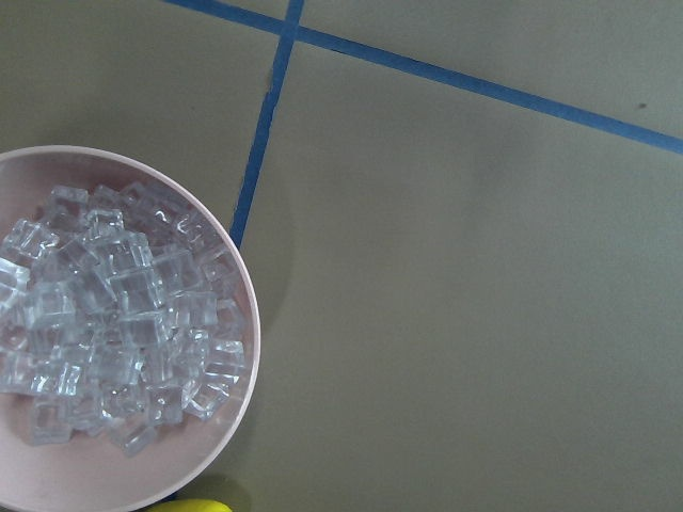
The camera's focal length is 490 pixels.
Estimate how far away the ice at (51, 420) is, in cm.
31.6
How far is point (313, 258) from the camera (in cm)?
36.0
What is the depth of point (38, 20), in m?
0.34
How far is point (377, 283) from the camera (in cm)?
36.4
